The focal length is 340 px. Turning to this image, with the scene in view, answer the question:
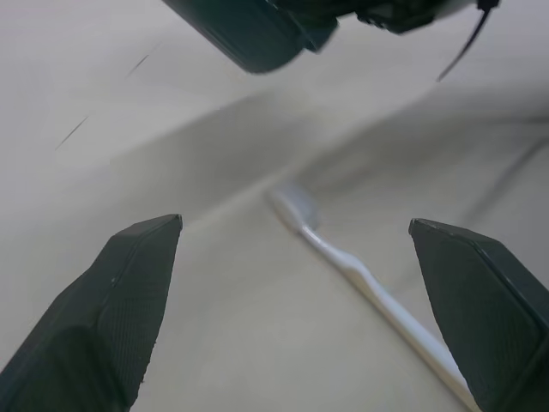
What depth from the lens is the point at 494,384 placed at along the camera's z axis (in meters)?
0.064

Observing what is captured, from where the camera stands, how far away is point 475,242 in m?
0.073

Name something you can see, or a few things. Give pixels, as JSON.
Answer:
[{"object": "toothbrush", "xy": [360, 275]}]

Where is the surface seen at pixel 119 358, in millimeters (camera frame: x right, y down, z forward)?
(-29, 29, 63)

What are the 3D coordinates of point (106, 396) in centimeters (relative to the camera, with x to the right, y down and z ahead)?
(-3.1, 3.5, 6.1)

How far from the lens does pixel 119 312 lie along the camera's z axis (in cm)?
6.3

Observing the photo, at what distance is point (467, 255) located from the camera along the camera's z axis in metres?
0.074

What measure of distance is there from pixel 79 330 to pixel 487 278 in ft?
0.255

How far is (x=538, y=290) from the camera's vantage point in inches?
2.49

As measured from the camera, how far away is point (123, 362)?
0.211 ft

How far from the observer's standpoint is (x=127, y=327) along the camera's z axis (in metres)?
0.066

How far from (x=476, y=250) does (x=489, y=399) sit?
29 millimetres

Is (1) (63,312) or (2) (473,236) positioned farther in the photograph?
(2) (473,236)

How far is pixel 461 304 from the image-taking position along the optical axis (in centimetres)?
7.6
